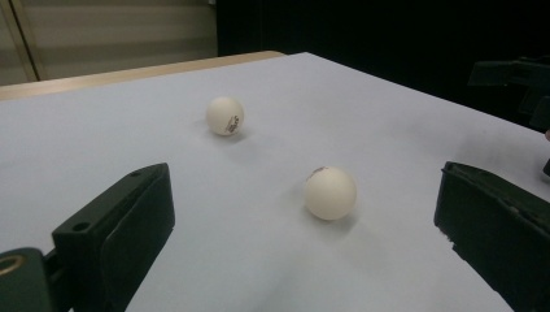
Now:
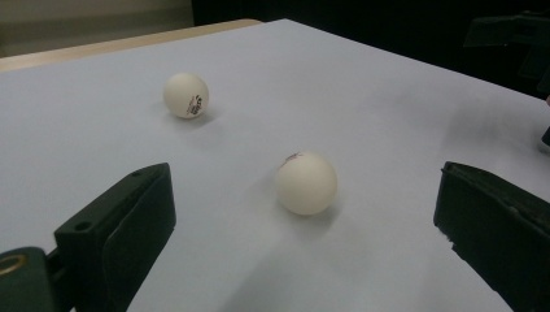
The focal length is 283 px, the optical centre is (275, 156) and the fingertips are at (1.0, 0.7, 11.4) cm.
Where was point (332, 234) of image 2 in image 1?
[351, 238]
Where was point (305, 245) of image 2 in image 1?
[327, 246]
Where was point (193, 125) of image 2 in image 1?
[230, 141]
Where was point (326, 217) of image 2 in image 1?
[346, 223]
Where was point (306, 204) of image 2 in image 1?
[329, 210]
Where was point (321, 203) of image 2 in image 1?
[342, 210]
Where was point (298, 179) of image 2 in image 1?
[323, 188]
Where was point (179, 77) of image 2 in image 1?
[221, 99]
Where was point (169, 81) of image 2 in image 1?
[212, 102]
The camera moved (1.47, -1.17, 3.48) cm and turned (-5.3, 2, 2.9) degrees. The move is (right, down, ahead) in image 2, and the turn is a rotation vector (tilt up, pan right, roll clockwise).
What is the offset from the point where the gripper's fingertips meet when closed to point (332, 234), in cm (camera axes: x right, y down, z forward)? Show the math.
Same point in image 1: (351, 238)
Lens distortion: small
With the camera's turn undone = (351, 238) rotated by (5.3, -2, -2.9) degrees = (342, 206)
Disparity in y = 206 − 234 = -28 px
Pixels from centre = 206 − 156 = 50 px
Depth = (focal length × move down − pixels from centre × move ahead) ÷ disparity = (283 × (-1.17) − 50 × 3.48) ÷ (-28) = (-331.11 − 174) ÷ (-28) = -505.11 ÷ (-28) = 18.0 cm
Right of the camera = (x − centre x) × depth ÷ focal length = (332 − 275) × 18.0 ÷ 283 = 3.6 cm
Down from the camera = (y − centre y) × depth ÷ focal length = (234 − 156) × 18.0 ÷ 283 = 5.0 cm
Offset = (right, down, depth) − fingertips = (3.6, 5.0, 18.0) − (1.0, 0.7, 11.4) = (2.6, 4.3, 6.6) cm
Between the fingers? no
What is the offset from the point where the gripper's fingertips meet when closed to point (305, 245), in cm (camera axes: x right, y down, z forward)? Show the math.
Same point in image 1: (327, 246)
Lens distortion: small
With the camera's turn undone = (327, 246) rotated by (5.3, -2, -2.9) degrees = (319, 215)
Disparity in y = 215 − 245 = -30 px
Pixels from centre = 215 − 156 = 59 px
Depth = (focal length × move down − pixels from centre × move ahead) ÷ disparity = (283 × (-1.17) − 59 × 3.48) ÷ (-30) = (-331.11 − 205.32) ÷ (-30) = -536.43 ÷ (-30) = 17.9 cm
Right of the camera = (x − centre x) × depth ÷ focal length = (305 − 275) × 17.9 ÷ 283 = 1.9 cm
Down from the camera = (y − centre y) × depth ÷ focal length = (245 − 156) × 17.9 ÷ 283 = 5.6 cm
Offset = (right, down, depth) − fingertips = (1.9, 5.6, 17.9) − (1.0, 0.7, 11.4) = (0.9, 4.9, 6.5) cm
Between the fingers? no
